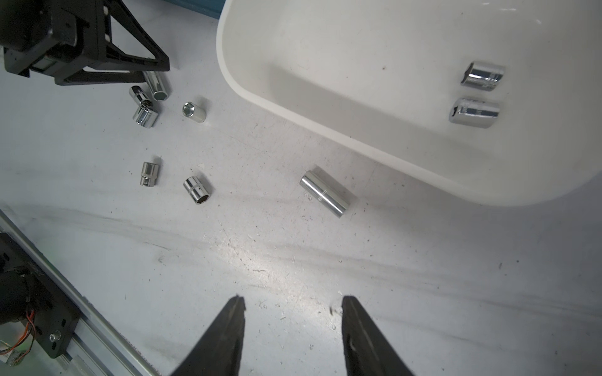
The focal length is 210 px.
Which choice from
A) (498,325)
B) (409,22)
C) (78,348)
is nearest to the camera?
(498,325)

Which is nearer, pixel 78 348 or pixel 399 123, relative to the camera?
pixel 399 123

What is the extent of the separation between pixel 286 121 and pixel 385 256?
15.3 cm

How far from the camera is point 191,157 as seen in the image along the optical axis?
244 millimetres

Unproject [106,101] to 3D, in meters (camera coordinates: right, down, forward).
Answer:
(-0.251, -0.108, 0.282)

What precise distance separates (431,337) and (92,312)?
0.39 metres

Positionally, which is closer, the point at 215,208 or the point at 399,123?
the point at 399,123

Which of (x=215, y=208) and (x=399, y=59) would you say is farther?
(x=215, y=208)

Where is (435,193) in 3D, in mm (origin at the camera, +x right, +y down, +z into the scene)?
(120, 4, 179)

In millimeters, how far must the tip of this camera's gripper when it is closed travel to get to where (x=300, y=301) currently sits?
123

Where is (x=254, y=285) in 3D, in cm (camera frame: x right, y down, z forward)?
(-4.1, 9.4, 21.9)

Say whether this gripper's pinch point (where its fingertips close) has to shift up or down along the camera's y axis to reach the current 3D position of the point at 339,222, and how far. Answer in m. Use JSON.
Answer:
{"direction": "up", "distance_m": 0.020}

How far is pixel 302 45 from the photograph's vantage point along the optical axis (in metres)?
0.21

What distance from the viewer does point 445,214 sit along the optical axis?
0.581ft

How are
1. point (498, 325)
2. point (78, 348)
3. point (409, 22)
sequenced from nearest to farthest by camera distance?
point (498, 325) < point (409, 22) < point (78, 348)

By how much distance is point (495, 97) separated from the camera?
16.7 centimetres

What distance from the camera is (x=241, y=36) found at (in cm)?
18.0

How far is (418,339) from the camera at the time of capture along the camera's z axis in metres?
0.18

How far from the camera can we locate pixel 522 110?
162 millimetres

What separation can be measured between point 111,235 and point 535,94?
45.3 cm

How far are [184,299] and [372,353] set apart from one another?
0.795 ft

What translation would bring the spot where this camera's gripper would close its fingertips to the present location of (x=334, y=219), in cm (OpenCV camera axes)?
(3.7, -2.3, 10.6)

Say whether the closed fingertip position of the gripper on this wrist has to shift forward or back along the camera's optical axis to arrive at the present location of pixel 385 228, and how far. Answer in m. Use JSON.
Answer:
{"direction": "forward", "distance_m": 0.093}

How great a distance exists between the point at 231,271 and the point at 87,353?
0.793ft

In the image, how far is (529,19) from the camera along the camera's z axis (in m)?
0.16

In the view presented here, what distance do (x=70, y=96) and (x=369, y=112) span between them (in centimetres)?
40.6

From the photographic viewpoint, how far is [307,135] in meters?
0.21
